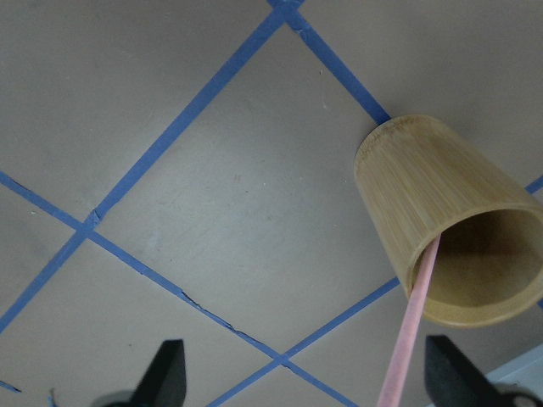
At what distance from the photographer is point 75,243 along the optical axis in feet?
1.122

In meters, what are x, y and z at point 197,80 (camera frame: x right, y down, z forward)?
(-0.053, -0.085, 0.274)

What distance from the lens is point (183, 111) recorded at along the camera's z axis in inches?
11.23

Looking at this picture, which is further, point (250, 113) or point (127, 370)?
point (127, 370)

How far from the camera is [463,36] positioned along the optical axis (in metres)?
0.263

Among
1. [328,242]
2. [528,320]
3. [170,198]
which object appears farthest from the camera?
[528,320]

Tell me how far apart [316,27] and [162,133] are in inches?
5.21

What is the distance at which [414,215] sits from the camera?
204mm

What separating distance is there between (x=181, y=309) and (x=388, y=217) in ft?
0.787

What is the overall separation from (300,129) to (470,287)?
0.155m

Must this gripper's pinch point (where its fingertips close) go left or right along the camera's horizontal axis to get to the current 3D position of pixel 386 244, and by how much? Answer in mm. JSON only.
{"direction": "right", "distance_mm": 55}

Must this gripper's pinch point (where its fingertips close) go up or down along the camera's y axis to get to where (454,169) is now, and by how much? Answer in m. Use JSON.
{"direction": "up", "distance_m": 0.076}

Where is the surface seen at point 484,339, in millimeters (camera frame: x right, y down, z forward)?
(224, 144, 417)

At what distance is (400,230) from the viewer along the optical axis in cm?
21.2

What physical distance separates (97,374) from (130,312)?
0.108 metres

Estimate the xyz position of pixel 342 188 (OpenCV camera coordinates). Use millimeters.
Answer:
(56, -12, 320)

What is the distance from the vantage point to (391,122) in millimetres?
288

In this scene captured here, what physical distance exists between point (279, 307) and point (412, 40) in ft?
0.850

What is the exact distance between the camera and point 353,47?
10.46 inches

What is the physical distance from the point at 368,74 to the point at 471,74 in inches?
2.85

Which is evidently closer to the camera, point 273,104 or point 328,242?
point 273,104

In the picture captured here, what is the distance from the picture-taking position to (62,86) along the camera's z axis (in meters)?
0.274

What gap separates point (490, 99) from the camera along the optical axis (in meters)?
0.286

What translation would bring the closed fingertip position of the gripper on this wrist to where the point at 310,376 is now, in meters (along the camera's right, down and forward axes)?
(0.030, 0.135, 0.280)

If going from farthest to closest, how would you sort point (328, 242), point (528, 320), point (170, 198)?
point (528, 320)
point (328, 242)
point (170, 198)

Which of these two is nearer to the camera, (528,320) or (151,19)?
(151,19)

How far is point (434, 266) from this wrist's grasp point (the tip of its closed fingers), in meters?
0.131
